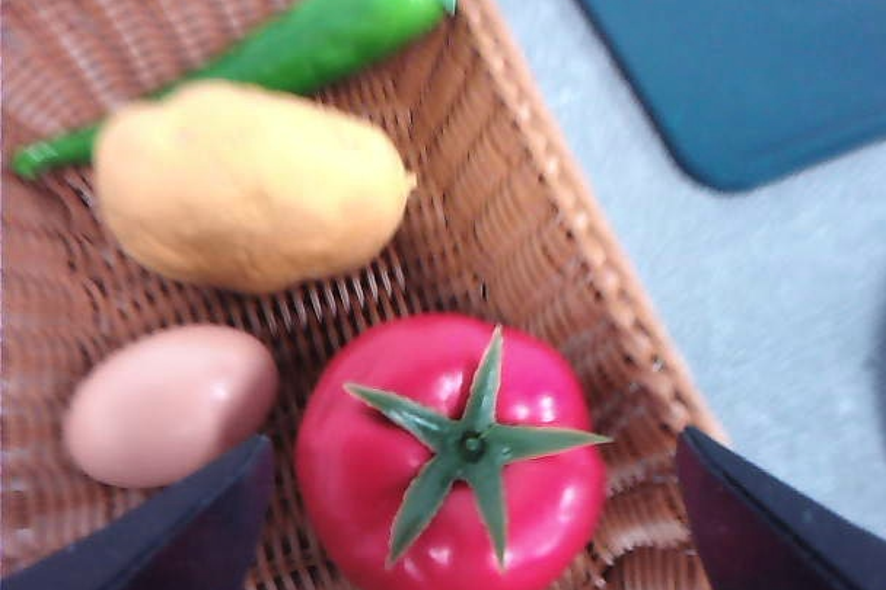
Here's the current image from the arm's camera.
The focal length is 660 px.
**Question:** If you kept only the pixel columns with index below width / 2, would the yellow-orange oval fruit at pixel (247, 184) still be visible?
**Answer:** Yes.

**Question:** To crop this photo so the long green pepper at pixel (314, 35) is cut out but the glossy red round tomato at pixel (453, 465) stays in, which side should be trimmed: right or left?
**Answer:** Left.

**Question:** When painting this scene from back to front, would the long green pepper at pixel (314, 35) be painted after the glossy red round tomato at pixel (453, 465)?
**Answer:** No.

